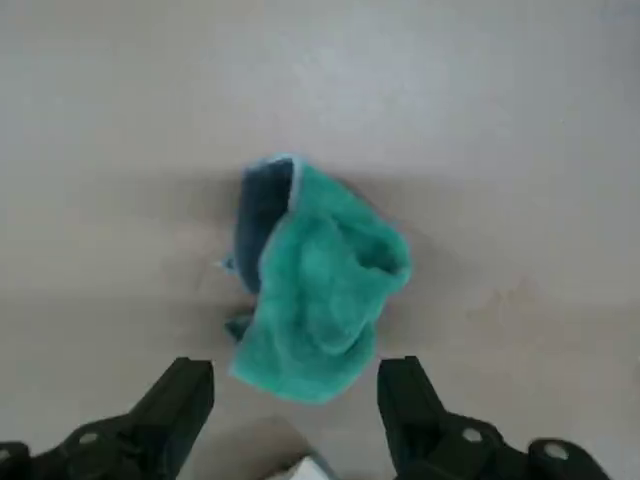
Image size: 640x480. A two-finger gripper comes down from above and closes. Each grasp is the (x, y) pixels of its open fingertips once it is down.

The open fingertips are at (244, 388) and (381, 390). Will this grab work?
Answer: No

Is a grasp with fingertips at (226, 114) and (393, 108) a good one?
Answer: No

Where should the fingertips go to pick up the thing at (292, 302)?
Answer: [[239, 302], [392, 300]]

